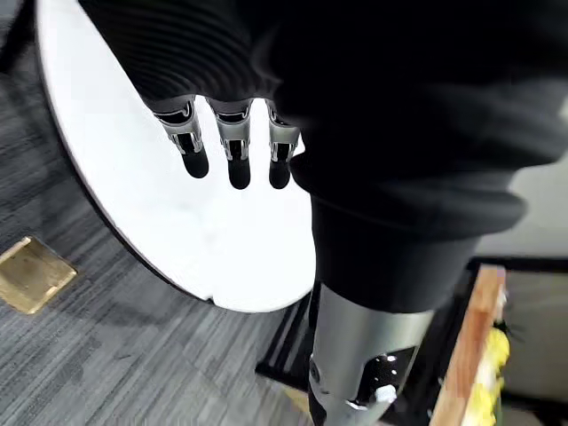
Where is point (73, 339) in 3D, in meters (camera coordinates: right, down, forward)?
(-0.482, 0.260, 0.591)

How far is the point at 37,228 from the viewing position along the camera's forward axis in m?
0.55

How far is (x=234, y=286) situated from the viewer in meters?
0.42

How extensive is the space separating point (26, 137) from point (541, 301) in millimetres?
1778

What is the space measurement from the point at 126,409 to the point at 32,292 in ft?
1.21

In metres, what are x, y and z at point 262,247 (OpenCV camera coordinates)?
(-0.052, 0.046, 0.481)

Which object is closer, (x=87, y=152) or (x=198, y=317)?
(x=87, y=152)

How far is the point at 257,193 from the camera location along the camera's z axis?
1.571 ft

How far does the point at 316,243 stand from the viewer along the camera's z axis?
79mm

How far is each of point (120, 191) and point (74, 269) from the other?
0.44 metres

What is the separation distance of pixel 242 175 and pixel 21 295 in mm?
630

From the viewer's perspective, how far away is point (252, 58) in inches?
2.55

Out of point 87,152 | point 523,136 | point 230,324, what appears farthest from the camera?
point 230,324

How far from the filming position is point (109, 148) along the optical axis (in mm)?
290

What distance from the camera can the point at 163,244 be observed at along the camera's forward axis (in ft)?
1.09

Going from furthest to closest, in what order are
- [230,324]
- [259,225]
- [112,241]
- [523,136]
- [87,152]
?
[230,324], [112,241], [259,225], [87,152], [523,136]

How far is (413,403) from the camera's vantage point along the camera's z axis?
2.453 ft

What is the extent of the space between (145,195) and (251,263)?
0.20 m

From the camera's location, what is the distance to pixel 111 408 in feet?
2.11

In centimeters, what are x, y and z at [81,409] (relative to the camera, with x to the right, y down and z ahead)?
(-47.1, 42.2, 59.6)

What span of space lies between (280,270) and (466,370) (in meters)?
0.64

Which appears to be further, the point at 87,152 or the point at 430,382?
the point at 430,382

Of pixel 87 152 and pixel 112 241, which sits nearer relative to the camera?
pixel 87 152
